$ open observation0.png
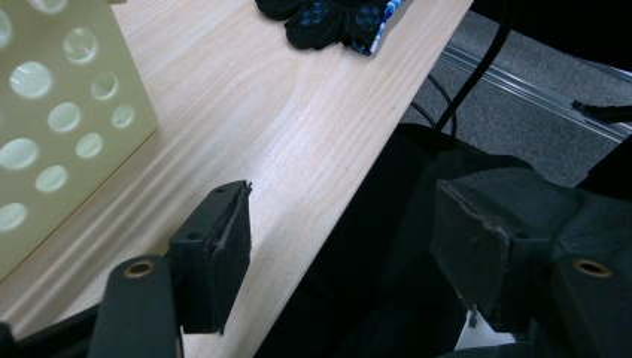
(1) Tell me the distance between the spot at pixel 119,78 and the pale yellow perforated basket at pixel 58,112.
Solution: 2.2 centimeters.
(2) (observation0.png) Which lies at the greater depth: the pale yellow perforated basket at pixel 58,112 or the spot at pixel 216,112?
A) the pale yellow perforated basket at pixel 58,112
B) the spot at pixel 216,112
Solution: B) the spot at pixel 216,112
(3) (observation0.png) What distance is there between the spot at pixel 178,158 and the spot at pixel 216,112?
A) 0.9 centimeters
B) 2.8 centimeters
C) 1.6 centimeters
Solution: B) 2.8 centimeters
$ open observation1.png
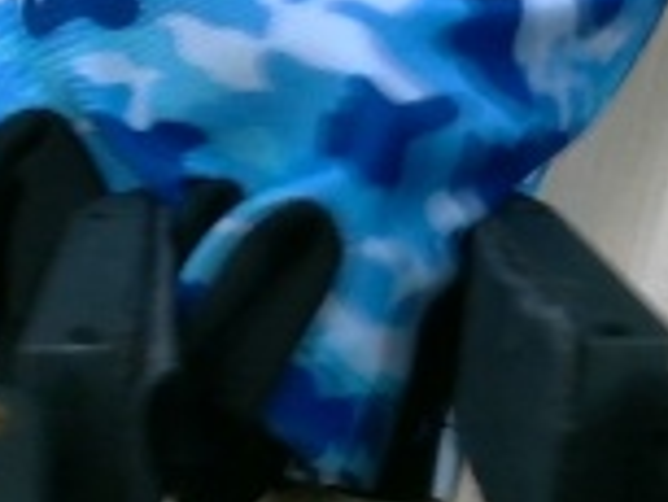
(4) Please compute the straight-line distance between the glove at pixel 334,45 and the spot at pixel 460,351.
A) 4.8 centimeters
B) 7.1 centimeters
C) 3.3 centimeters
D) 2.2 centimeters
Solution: C) 3.3 centimeters
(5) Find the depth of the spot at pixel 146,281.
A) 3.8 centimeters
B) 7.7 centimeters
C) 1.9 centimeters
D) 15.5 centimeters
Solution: B) 7.7 centimeters
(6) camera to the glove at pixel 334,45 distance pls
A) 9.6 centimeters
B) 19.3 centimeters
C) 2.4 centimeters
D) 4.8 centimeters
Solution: A) 9.6 centimeters
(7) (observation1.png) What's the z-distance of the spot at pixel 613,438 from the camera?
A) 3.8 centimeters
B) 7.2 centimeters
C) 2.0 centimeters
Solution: B) 7.2 centimeters
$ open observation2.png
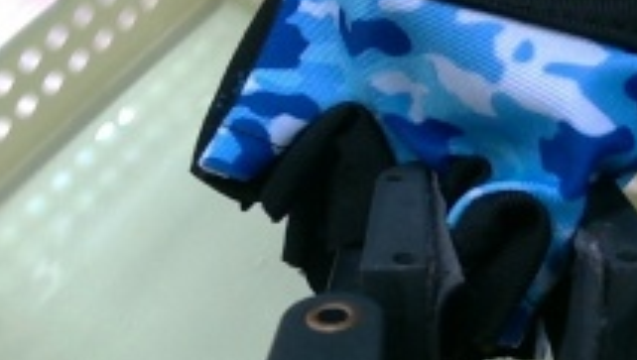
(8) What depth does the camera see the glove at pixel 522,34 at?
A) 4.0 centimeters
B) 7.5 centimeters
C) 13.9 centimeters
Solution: B) 7.5 centimeters
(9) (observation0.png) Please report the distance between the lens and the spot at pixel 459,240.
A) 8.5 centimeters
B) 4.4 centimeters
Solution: A) 8.5 centimeters
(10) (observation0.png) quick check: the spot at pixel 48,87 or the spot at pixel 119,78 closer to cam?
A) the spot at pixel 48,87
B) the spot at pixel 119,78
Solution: A) the spot at pixel 48,87
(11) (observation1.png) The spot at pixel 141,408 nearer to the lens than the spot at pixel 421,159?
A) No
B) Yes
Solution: B) Yes
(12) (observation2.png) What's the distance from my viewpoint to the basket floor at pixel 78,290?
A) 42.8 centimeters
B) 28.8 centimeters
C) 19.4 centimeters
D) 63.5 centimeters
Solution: B) 28.8 centimeters
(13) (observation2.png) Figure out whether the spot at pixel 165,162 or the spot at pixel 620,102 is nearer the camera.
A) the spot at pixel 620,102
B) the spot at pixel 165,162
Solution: A) the spot at pixel 620,102
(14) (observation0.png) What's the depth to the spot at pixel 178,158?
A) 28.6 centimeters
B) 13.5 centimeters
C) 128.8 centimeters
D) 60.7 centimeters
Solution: B) 13.5 centimeters
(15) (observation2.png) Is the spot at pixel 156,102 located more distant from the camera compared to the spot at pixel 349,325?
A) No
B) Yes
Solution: B) Yes
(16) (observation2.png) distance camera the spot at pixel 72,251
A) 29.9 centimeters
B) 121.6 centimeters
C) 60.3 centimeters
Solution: A) 29.9 centimeters
